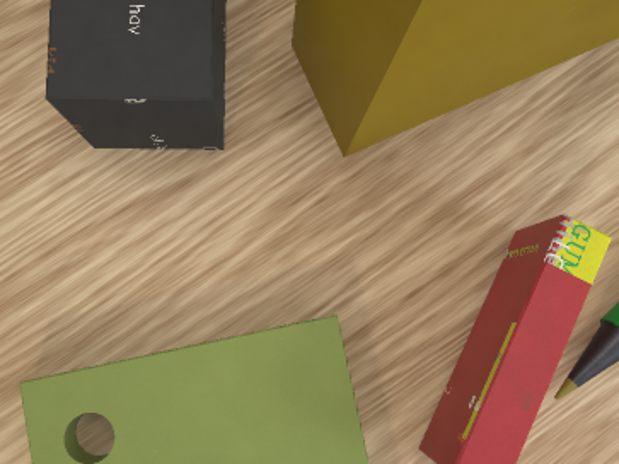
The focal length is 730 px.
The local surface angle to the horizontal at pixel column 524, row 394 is 0°.
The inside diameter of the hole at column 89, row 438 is 1.6 centimetres.
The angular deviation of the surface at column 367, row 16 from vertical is 0°.
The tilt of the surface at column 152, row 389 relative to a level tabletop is 0°.
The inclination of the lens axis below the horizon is 82°.
